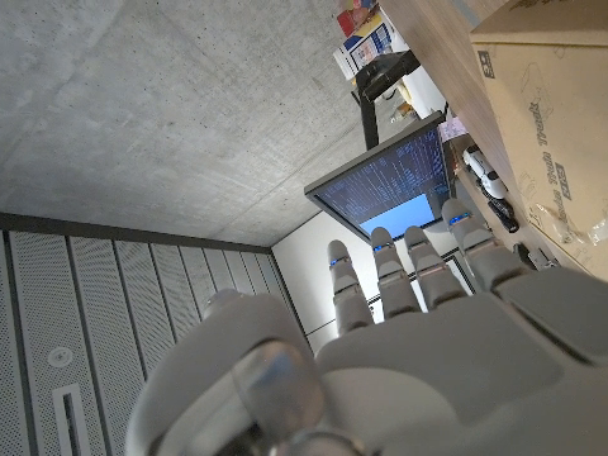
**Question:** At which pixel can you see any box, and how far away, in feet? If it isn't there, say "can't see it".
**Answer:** (x=607, y=141), 0.5 feet

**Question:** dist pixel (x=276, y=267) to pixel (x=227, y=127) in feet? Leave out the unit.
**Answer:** 5.2

